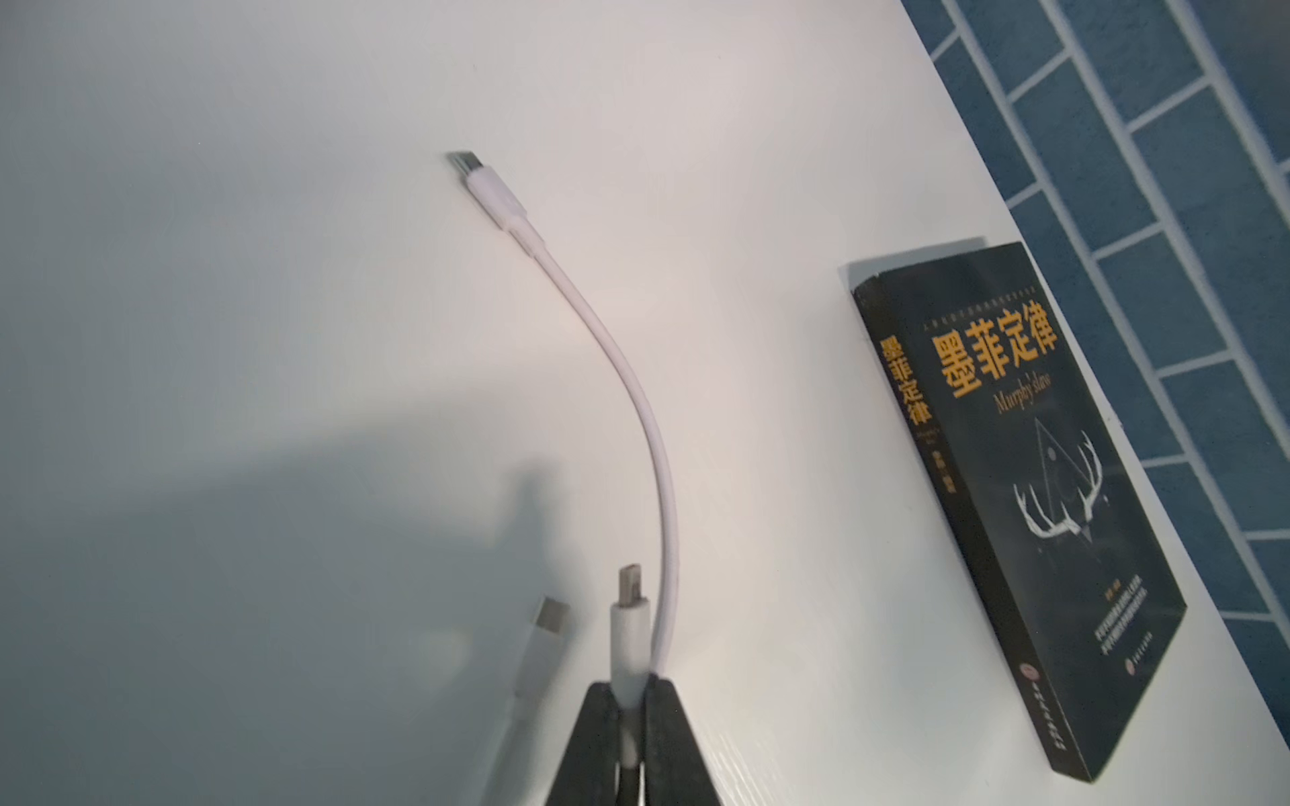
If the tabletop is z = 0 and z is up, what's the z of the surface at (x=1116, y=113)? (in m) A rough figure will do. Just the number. 0.05
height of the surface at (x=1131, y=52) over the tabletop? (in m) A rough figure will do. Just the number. 0.06
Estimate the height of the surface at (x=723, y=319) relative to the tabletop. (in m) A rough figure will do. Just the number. 0.00
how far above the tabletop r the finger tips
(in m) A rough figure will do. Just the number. 0.02
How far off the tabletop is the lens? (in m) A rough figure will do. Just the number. 0.12
